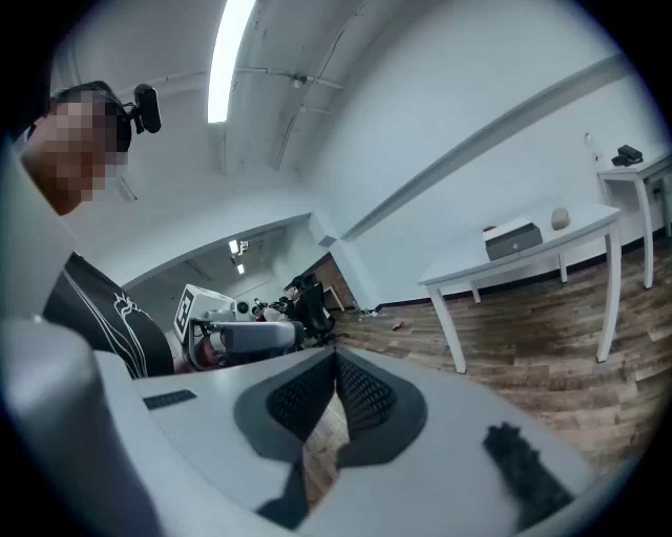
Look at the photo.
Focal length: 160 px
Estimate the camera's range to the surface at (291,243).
4.43 m
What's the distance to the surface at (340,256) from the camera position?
2.77 m
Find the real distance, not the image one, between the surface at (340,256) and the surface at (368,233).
0.68 m
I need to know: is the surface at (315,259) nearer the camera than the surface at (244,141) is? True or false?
False
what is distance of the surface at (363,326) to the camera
2.44 m
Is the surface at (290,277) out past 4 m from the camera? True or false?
True
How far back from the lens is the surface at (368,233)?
2.33 m
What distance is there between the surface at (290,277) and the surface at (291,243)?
1.37 m
